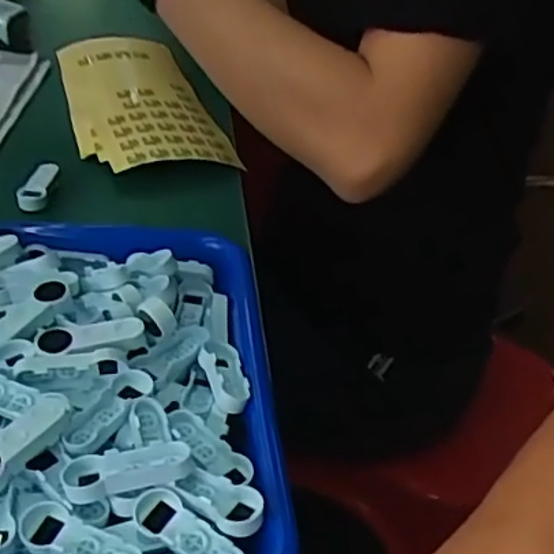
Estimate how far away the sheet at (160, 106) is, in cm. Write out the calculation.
Endpoints: (57, 51), (244, 169)
Real size ≈ 17.7 cm
Apparent size = √((244 − 57)² + (169 − 51)²) = 221 px
Focal length ≈ 770 px
Distance = focal length × real size ÷ apparent size = 770 × 17.7 ÷ 221 = 61.7 cm
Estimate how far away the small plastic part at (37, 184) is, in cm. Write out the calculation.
Endpoints: (45, 163), (27, 213)
Real size ≈ 3.5 cm
Apparent size = √((45 − 27)² + (213 − 163)²) = 53 px
Distance = focal length × real size ÷ apparent size = 770 × 3.5 ÷ 53 = 50.8 cm
